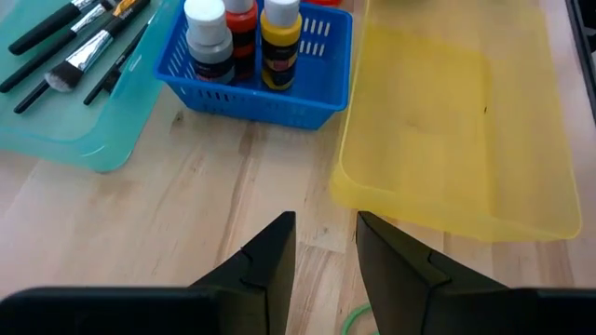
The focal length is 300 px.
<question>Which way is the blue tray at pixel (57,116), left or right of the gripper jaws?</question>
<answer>left</answer>
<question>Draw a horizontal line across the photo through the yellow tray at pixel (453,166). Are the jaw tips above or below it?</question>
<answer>below</answer>
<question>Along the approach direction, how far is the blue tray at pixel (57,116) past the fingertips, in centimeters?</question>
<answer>around 16.4cm</answer>
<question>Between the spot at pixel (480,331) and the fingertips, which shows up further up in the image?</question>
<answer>the fingertips</answer>
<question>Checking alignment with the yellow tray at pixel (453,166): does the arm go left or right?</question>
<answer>right</answer>
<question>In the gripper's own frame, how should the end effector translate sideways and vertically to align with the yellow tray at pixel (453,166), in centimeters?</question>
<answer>14.4cm right; 4.3cm down</answer>
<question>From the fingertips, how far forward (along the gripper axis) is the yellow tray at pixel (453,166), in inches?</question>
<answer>around 7.5in</answer>
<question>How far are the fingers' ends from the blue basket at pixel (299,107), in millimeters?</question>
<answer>around 151mm</answer>
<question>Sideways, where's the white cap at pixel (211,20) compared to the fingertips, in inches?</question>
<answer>2.7in left</answer>
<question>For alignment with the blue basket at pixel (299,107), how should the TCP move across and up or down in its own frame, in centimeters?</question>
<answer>1.2cm left; 2.0cm up</answer>
